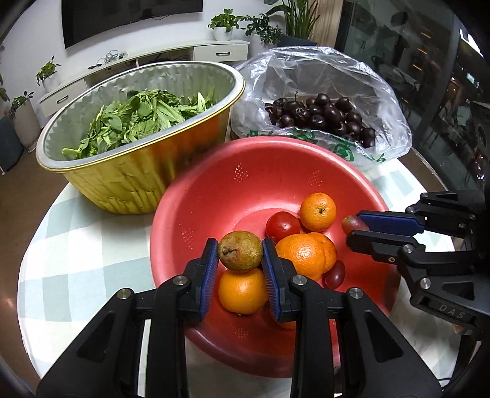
Horizontally in the photo, is the path from the small dark red fruit located at (333, 275) to the red colander bowl located at (220, 196) to the right or to the left?

Left

Quick one: in the image, is the brownish-green pear right of the oblong dark red grape tomato located at (352, 223) or left of it?

Left

Is the width of the brownish-green pear over 1 cm? Write 1 for yes and 0 for no.

1

If the robot picked up the brownish-green pear and carried it to the red colander bowl located at (220, 196), would that object end up farther from the camera or closer to it than where it started?

Farther

To place the red colander bowl located at (220, 196) at the small dark red fruit located at (333, 275), would a person move it down or up in the picture?

Down

